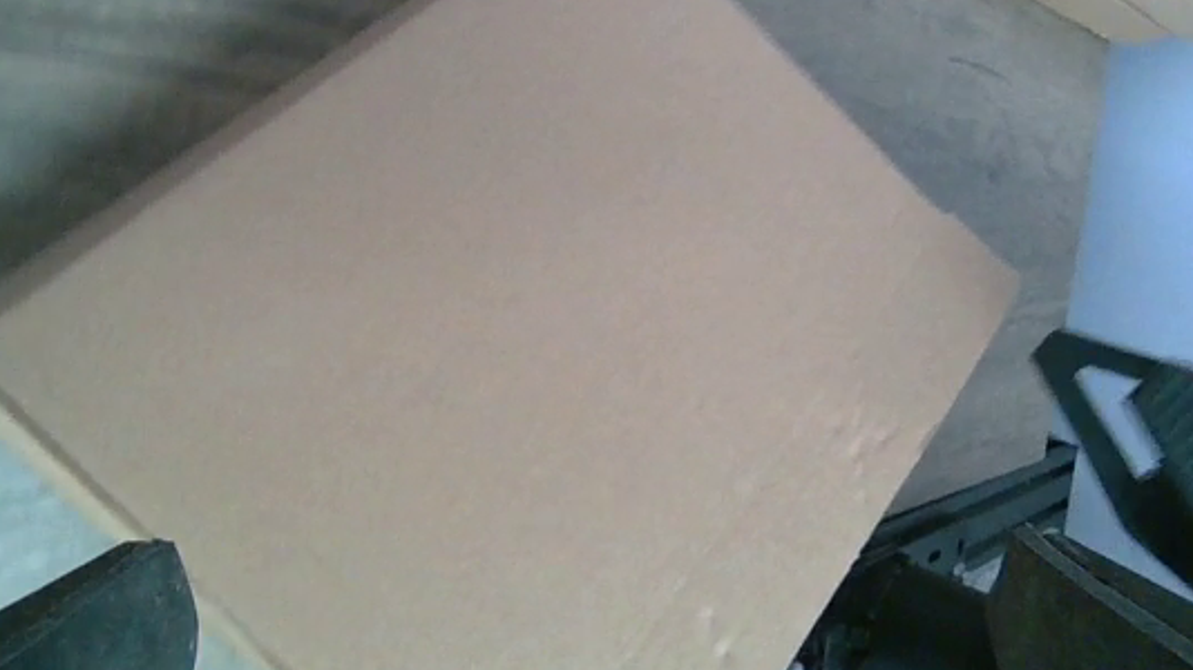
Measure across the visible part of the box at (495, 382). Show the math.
Actual size ≈ 19.0 cm
Opposite edges: (236, 642), (802, 76)
Apparent size = √((802 - 236)² + (642 - 76)²) = 800 px
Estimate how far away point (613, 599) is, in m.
0.179
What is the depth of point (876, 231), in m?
0.233
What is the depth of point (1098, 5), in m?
0.533
